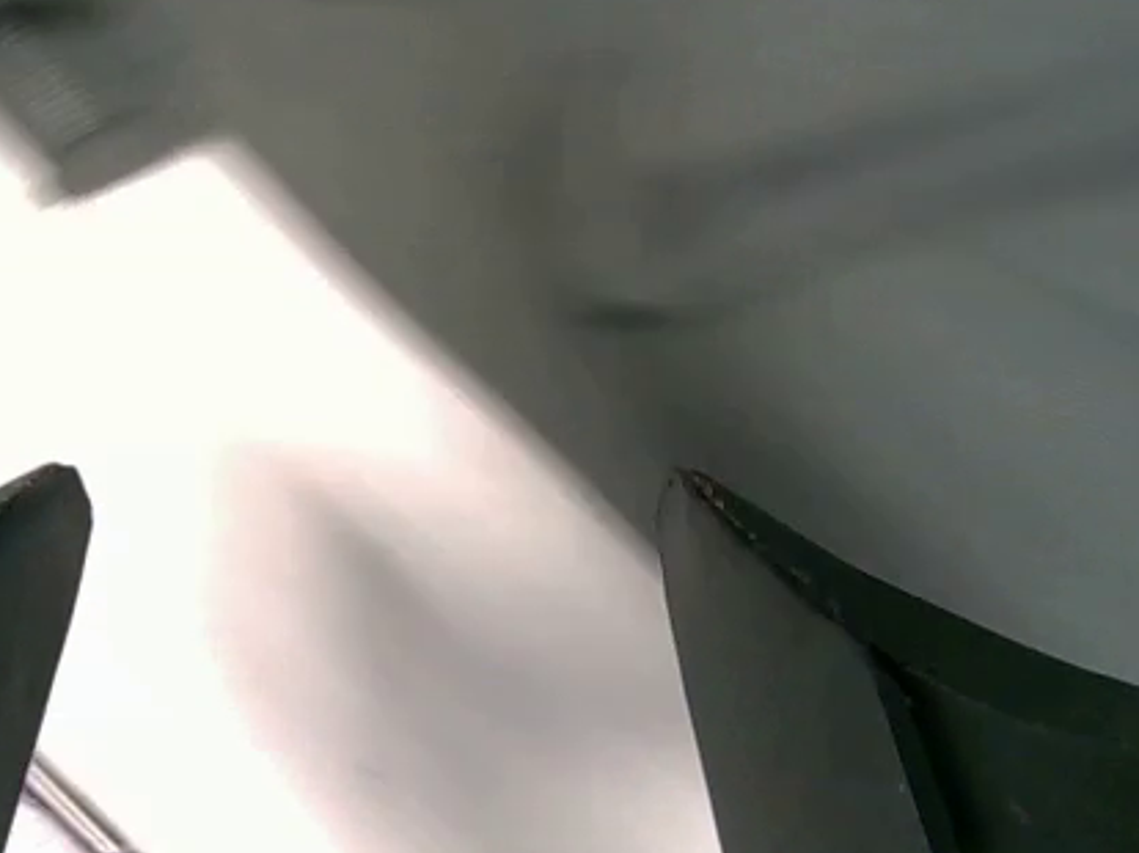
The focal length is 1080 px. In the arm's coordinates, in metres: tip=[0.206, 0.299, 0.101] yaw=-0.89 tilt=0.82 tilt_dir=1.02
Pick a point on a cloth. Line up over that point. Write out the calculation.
Cloth: pixel (785, 72)
Spot straight below the gripper: (522, 402)
Error right in the picture ≈ 0.051 m
Error up in the picture ≈ 0.067 m
Picture right, in the arm's axes = (cos(yaw), sin(yaw)) = (cos(-0.89), sin(-0.89)) = (0.629, -0.777)
Picture up, in the arm's axes = (-sin(yaw), cos(yaw)) = (0.777, 0.629)
Move = error right × picture right + error up × picture up = 0.051 × (0.629, -0.777) + 0.067 × (0.777, 0.629) = (0.084, 0.003) m
Goal = tip + move = (0.206, 0.299) + (0.084, 0.003) = (0.290, 0.302) m
Distance to move = √(0.084² + 0.003²) = 0.084 m
Lined up before moving (within 0.02 m)? 0.084 ≥ 0.02, so no
